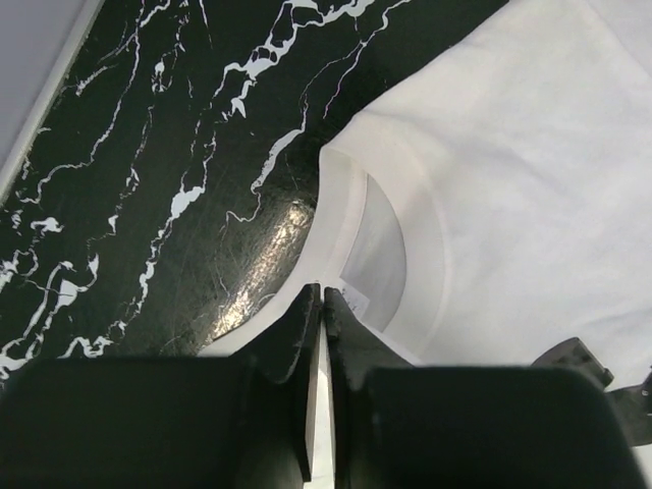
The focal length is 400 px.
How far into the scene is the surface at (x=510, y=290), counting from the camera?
Roughly 23.5 cm from the viewpoint.
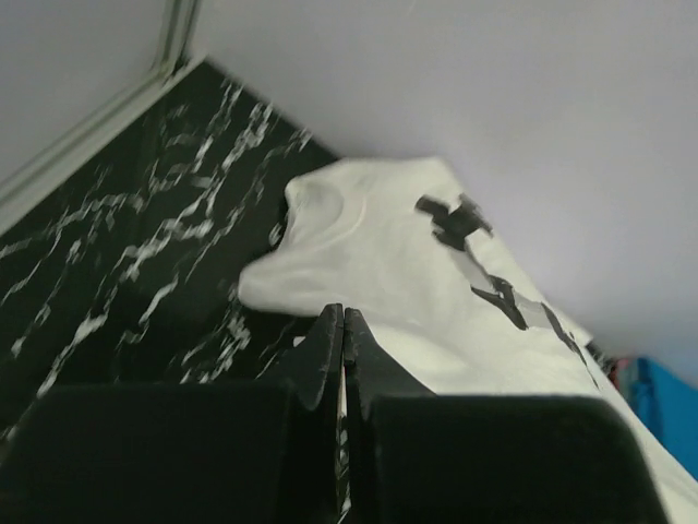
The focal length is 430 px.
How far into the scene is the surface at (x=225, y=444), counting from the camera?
Roughly 3.2 cm from the viewpoint.
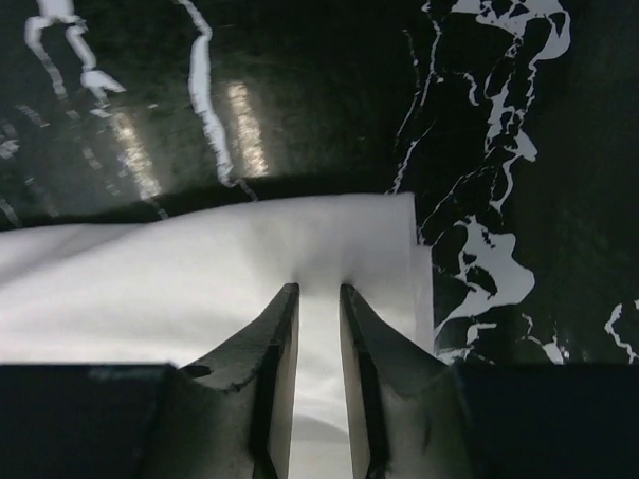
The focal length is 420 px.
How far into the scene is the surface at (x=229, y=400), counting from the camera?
Roughly 5.4 cm from the viewpoint.
